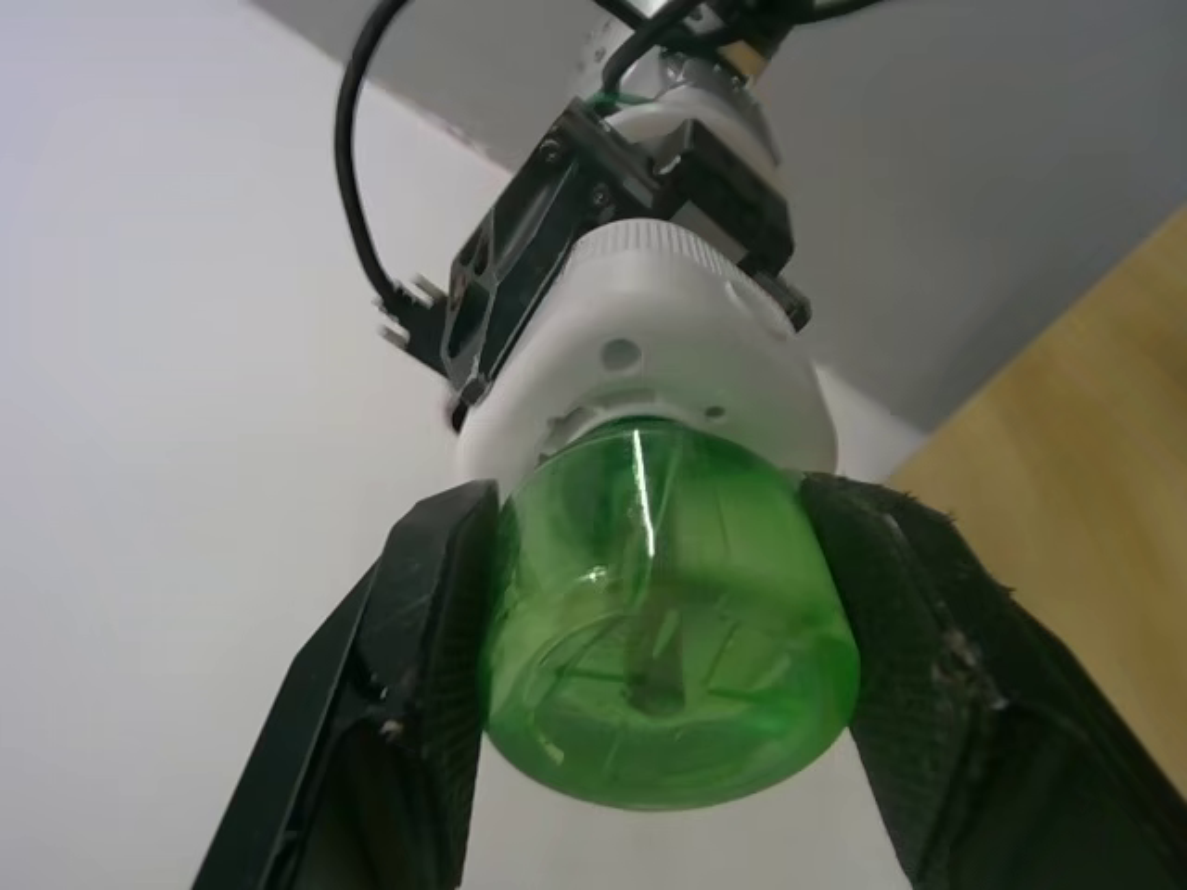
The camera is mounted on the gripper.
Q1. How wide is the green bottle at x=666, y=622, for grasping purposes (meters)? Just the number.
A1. 0.038

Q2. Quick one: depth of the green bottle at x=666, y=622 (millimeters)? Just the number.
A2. 74

